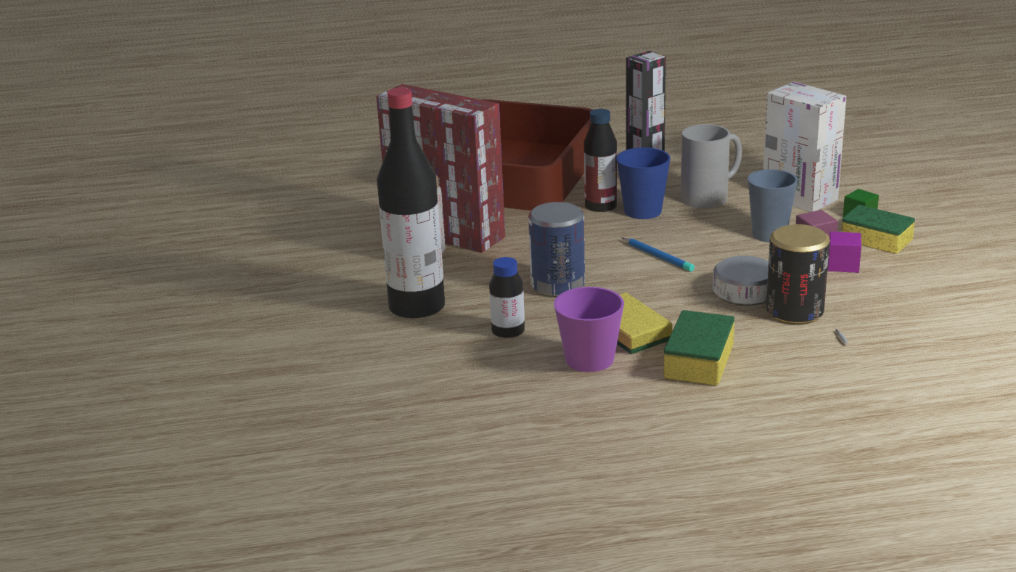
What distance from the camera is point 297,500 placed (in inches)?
56.43

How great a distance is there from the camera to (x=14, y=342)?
176.3cm

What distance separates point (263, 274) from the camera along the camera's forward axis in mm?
1907

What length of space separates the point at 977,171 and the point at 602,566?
1.126 m

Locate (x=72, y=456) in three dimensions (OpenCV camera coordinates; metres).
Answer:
(-0.494, 0.193, 1.524)

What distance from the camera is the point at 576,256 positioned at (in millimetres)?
1789

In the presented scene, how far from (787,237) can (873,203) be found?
335 mm

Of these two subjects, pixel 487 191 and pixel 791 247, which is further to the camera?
pixel 487 191

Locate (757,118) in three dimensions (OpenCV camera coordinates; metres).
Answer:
(0.437, -0.294, 2.360)

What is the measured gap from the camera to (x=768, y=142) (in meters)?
2.026

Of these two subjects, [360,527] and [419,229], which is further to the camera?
[419,229]

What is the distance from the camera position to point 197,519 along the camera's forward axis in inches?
55.57

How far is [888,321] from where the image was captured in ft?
5.629

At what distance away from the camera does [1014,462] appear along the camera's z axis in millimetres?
1440

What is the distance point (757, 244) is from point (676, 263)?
0.446 ft

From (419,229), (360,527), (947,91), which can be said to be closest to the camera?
(360,527)

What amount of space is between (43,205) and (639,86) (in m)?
0.967
